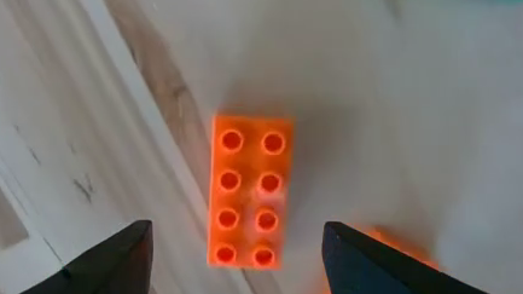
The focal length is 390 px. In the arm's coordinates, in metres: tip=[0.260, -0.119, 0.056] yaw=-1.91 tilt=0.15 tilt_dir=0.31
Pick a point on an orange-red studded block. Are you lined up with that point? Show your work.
Orange-red studded block: at (250, 139)
Going straight down, the gripper lands at: (246, 191)
Error right in the picture: about 0.001 m
Error up in the picture: about 0.021 m
Picture right, in the arm's axes = (cos(yaw), sin(yaw)) = (cos(-1.91), sin(-1.91)) = (-0.333, -0.943)
Picture up, in the arm's axes = (-sin(yaw), cos(yaw)) = (0.943, -0.333)
Move = error right * picture right + error up * picture up = 0.001 * (-0.333, -0.943) + 0.021 * (0.943, -0.333) = (0.019, -0.008) m
New position = tip + move = (0.260, -0.119) + (0.019, -0.008) = (0.279, -0.127) m
Distance to move = sqrt(0.019^2 + (-0.008)^2) = 0.021 m
Lined up (within 0.02 m)? 0.021 >= 0.02, so no
